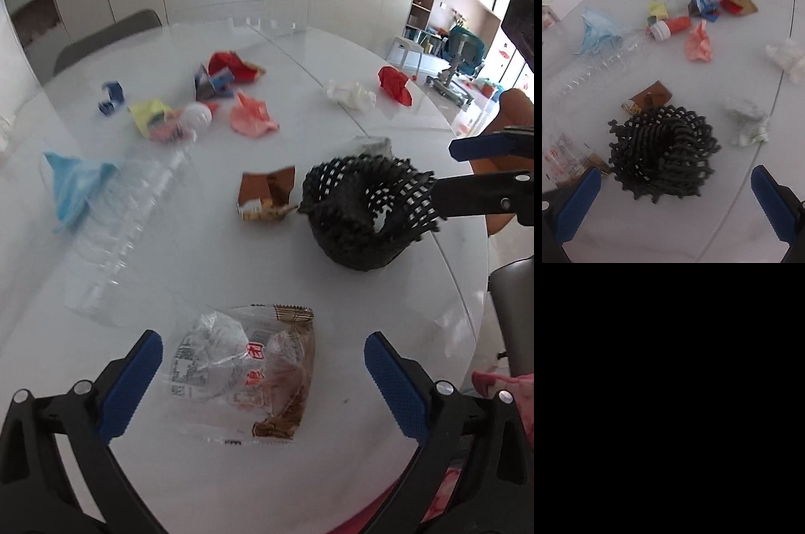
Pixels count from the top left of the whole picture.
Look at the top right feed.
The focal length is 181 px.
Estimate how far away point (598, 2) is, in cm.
46.3
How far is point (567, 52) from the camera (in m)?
0.370
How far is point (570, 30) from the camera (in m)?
0.424
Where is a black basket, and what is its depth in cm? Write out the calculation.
Pixel: (664, 152)
Opposite edges: (657, 106), (671, 195)
Size in the image = √((671 - 657)² + (195 - 106)²) = 90 px
Actual size ≈ 8.8 cm
Distance from the camera = focal length · actual size / size in the image = 181 · 8.8 / 90 = 17.7 cm
